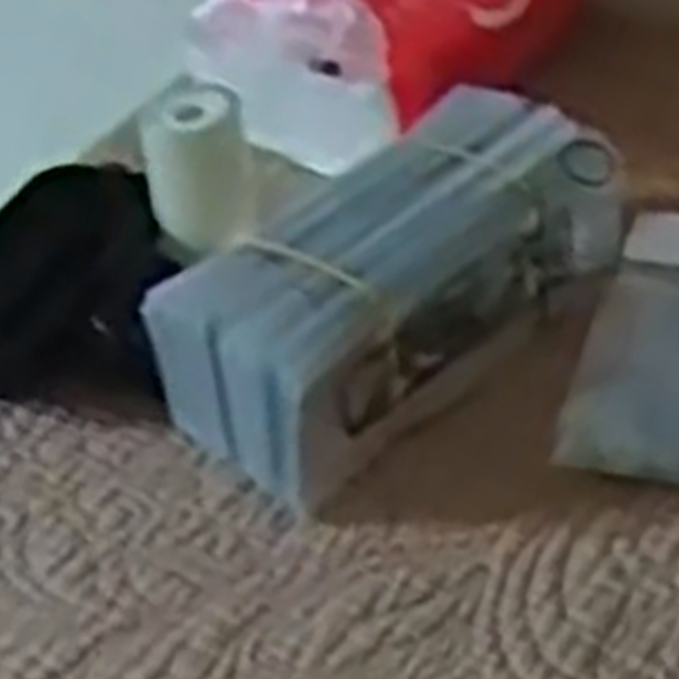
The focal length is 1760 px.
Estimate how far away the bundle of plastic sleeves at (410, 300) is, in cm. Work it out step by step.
Edges: (186, 436), (580, 125)
Real span ~ 15.6 cm
Apparent span = sqrt((580 - 186)**2 + (436 - 125)**2) = 502 px
Distance = focal length * real span / apparent span = 1760 * 15.6 / 502 = 54.7 cm
